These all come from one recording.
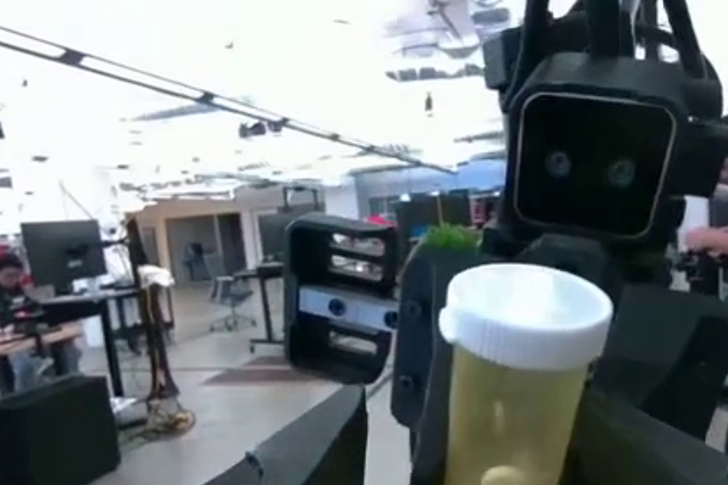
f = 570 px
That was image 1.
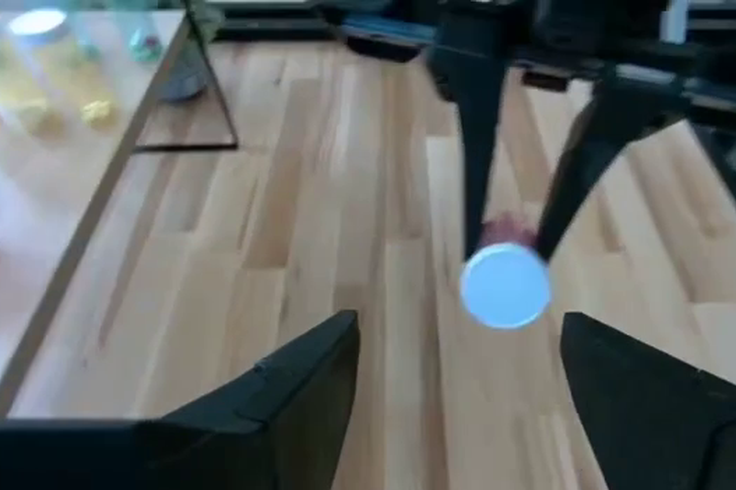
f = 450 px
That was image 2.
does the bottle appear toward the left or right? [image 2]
left
